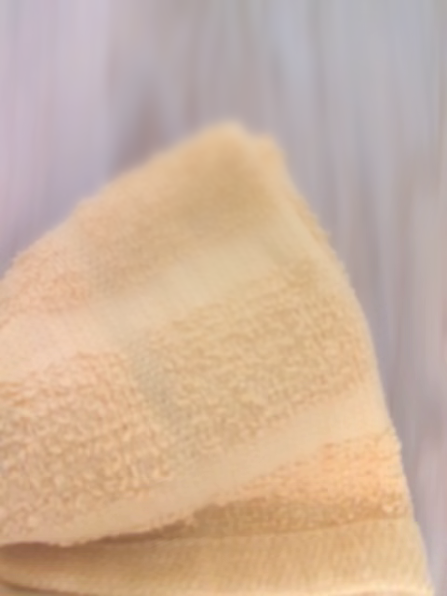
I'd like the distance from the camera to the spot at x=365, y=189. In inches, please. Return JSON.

{"estimate_in": 7.0}

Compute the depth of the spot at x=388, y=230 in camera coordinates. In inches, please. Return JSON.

{"estimate_in": 7.0}

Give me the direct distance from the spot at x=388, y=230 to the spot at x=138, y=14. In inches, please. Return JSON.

{"estimate_in": 4.0}

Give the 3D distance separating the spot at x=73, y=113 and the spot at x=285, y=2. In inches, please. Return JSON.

{"estimate_in": 3.0}

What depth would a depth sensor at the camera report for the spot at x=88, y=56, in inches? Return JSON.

{"estimate_in": 6.7}

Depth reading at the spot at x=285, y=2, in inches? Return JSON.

{"estimate_in": 7.1}

